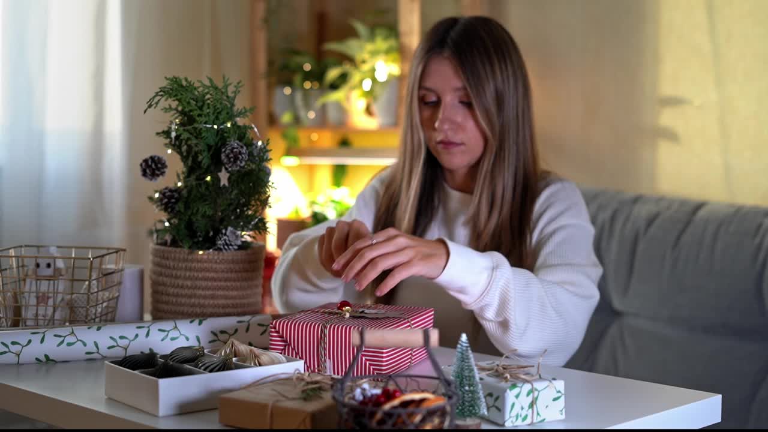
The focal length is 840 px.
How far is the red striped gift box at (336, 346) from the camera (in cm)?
95.8
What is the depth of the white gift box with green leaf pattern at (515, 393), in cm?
77.3
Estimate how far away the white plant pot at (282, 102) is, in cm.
309.4
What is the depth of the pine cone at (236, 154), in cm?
124.8
